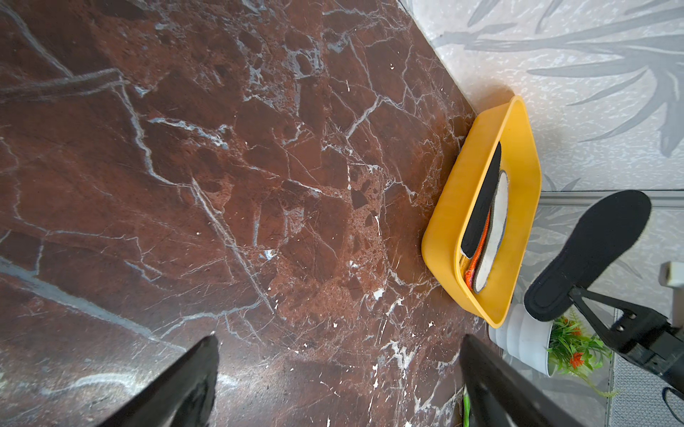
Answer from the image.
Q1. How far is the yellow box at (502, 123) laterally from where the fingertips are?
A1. Probably 10.3 inches right.

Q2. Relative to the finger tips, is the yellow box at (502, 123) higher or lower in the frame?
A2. In the frame, the yellow box at (502, 123) appears higher than the finger tips.

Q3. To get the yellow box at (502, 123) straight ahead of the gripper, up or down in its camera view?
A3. Move the hand up.

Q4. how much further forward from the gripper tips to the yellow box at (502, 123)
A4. Roughly 13.6 inches ahead of the tips.

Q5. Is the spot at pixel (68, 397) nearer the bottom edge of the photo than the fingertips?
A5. Yes.

